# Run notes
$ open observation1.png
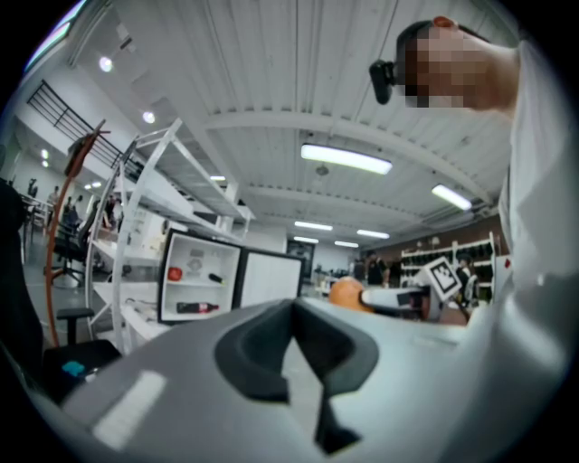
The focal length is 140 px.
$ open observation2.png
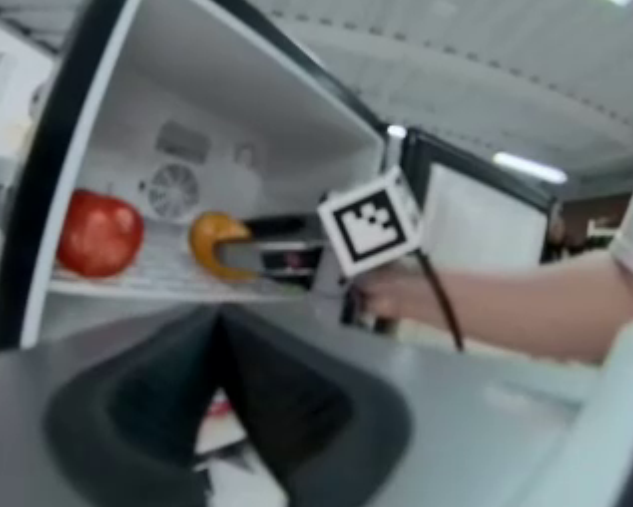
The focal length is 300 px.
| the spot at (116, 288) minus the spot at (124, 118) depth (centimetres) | -8 |
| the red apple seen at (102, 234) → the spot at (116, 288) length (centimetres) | 5 |
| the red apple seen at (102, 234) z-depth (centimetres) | 19 |
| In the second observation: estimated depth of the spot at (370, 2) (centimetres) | 193 |
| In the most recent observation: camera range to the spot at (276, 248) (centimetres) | 29 |
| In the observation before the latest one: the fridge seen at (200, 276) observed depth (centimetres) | 77 |
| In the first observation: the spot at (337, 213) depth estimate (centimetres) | 407 |
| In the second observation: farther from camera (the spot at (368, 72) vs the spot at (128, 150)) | spot at (368, 72) |
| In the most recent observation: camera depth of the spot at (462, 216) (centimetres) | 47 |
